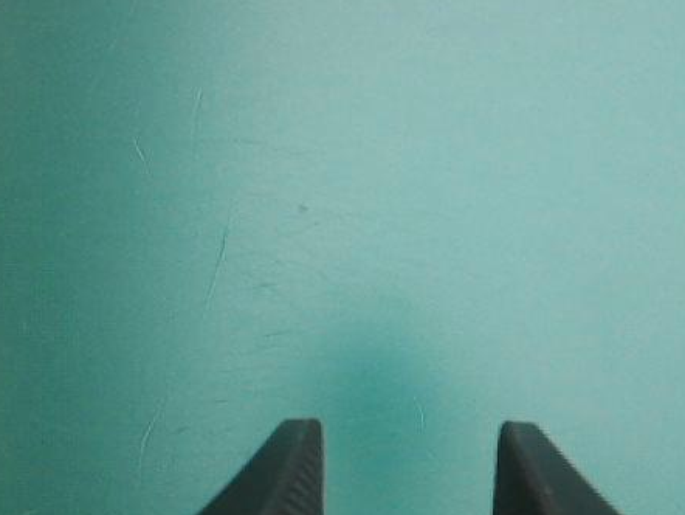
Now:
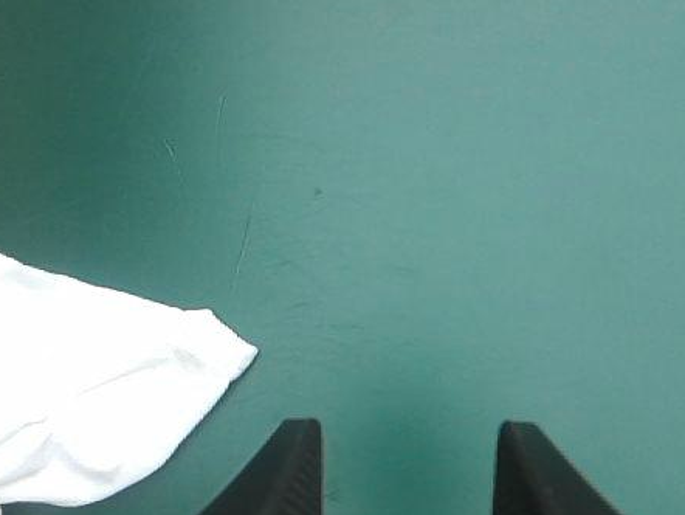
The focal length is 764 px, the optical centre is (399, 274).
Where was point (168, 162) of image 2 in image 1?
[137, 166]
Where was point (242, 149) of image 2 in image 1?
[220, 155]
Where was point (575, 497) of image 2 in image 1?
on the gripper
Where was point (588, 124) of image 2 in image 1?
[596, 140]
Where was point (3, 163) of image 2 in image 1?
out of view
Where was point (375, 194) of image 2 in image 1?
[365, 209]
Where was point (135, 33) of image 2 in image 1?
[101, 19]
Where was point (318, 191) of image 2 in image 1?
[303, 204]
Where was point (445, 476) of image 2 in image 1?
out of view
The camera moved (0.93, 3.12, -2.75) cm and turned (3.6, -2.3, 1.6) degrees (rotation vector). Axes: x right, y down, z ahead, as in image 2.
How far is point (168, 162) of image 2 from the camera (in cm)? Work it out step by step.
Match in image 1: (137, 166)
Lens distortion: small
Without the rotation = (137, 166) rotated by (-3.6, 2.3, -1.6) degrees = (170, 222)
Disparity in y = 222 - 162 = 60 px
Pixels from centre = 222 - 274 = -52 px
Depth = (focal length × move down - pixels from centre × move ahead) / disparity = (764 × 3.12 - (-52) × (-2.75)) / 60 = (2383.68 - 143) / 60 = 2240.68 / 60 = 37.3 cm
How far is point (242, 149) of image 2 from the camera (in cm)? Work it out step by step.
Match in image 1: (220, 155)
Lens distortion: small
Without the rotation = (220, 155) rotated by (-3.6, 2.3, -1.6) degrees = (251, 209)
Disparity in y = 209 - 149 = 60 px
Pixels from centre = 209 - 274 = -65 px
Depth = (focal length × move down - pixels from centre × move ahead) / disparity = (764 × 3.12 - (-65) × (-2.75)) / 60 = (2383.68 - 178.75) / 60 = 2204.93 / 60 = 36.7 cm
